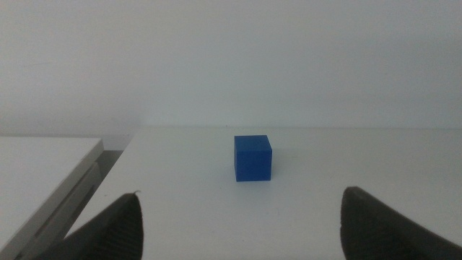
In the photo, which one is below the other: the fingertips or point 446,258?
point 446,258
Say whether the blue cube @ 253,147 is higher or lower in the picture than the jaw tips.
higher
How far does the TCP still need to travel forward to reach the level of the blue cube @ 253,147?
0.308 m
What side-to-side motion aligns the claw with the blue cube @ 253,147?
0.027 m right
